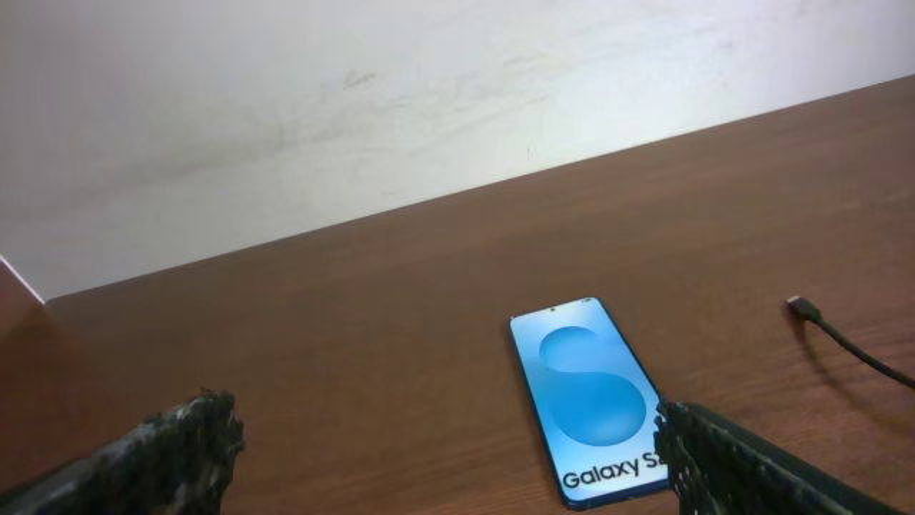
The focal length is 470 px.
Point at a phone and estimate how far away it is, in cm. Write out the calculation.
Position in the image: (592, 391)
Edge pixels: (538, 418), (652, 385)
Span in the image = sqrt((652 - 538)^2 + (418 - 385)^2) = 119 px
Actual span ≈ 7.5 cm
Depth = focal length * actual span / span in the image = 470 * 7.5 / 119 = 29.6 cm
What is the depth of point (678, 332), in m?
0.332
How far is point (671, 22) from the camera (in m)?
0.553
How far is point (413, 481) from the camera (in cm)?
28.1
